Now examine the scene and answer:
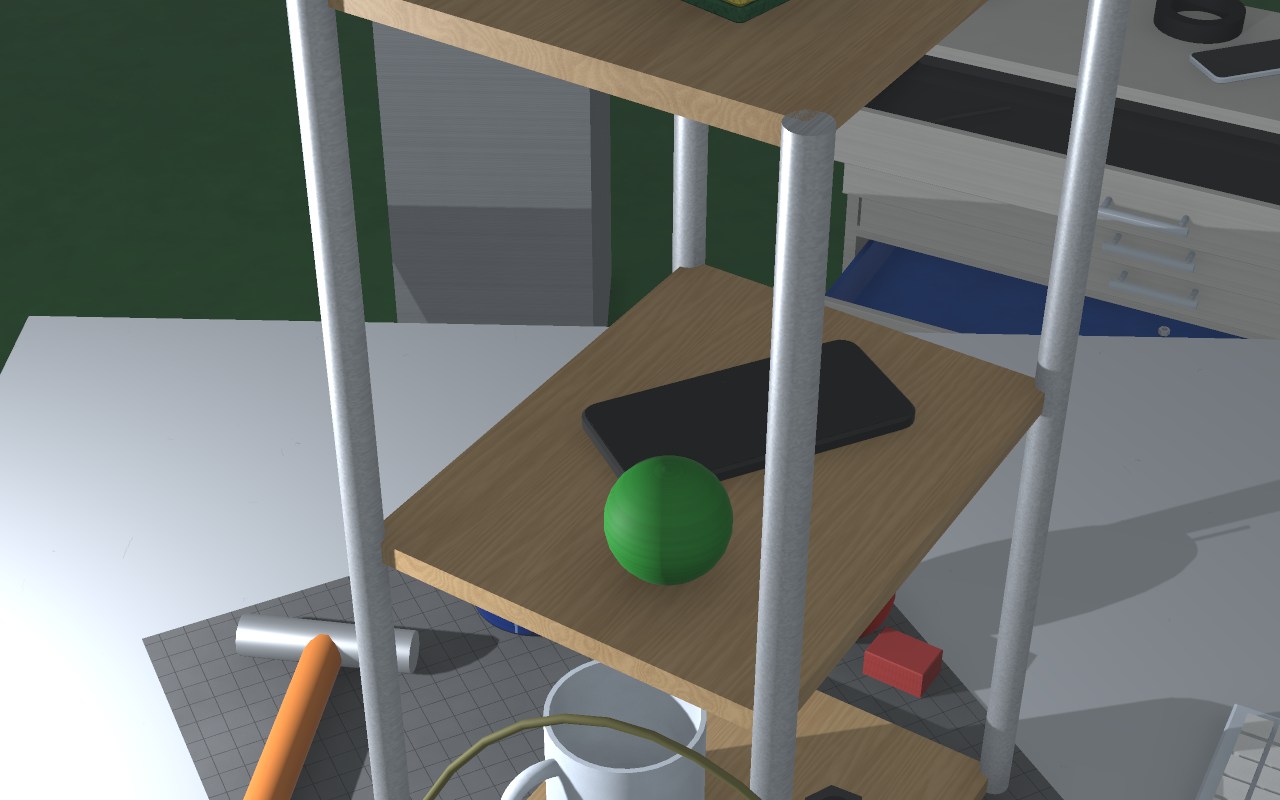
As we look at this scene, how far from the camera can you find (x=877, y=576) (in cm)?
90.6

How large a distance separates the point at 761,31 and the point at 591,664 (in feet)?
1.637

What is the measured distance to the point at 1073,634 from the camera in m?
1.299

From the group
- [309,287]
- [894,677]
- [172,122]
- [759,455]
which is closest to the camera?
[759,455]

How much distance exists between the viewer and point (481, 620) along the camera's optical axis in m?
1.307

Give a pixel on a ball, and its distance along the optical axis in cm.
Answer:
(668, 520), 86.5 cm

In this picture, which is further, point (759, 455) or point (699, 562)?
point (759, 455)

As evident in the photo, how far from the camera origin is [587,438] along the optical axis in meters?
0.987

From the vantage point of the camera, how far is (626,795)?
3.536 ft

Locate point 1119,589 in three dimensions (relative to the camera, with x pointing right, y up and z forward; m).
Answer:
(0.313, -0.124, 1.333)

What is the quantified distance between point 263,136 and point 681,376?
94.93 inches

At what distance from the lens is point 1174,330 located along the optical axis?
2670 millimetres

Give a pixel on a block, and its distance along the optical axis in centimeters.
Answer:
[902,661], 124.9 centimeters

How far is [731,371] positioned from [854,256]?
5.719 feet

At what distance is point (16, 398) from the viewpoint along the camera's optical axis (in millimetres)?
1501

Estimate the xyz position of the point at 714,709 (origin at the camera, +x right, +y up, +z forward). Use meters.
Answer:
(0.031, -0.129, 0.853)

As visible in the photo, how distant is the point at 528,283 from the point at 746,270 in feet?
2.087

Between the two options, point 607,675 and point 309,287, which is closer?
point 607,675

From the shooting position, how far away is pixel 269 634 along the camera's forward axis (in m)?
1.262
